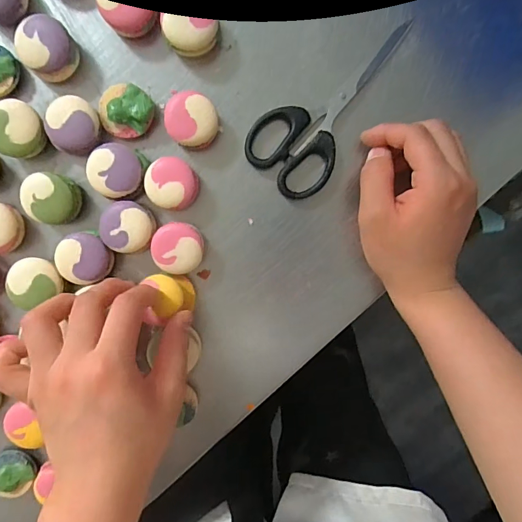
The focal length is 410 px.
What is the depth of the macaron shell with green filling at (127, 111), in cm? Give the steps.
Endpoints: (98, 111), (156, 111)
True size ≈ 4.2 cm
Apparent size = 156 - 98 = 58 px
Distance from the camera = focal length · true size / apparent size = 410 · 4.2 / 58 = 29.7 cm
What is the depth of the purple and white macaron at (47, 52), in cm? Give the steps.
Endpoints: (47, 14), (47, 82)
True size ≈ 4.7 cm
Apparent size = 82 - 14 = 68 px
Distance from the camera = focal length · true size / apparent size = 410 · 4.7 / 68 = 28.3 cm
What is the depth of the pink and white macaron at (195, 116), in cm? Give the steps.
Endpoints: (191, 90), (191, 149)
True size ≈ 4.2 cm
Apparent size = 149 - 90 = 59 px
Distance from the camera = focal length · true size / apparent size = 410 · 4.2 / 59 = 29.2 cm
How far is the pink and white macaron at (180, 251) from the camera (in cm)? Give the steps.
Endpoints: (149, 248), (204, 248)
True size ≈ 4.0 cm
Apparent size = 204 - 149 = 55 px
Distance from the camera = focal length · true size / apparent size = 410 · 4.0 / 55 = 29.8 cm
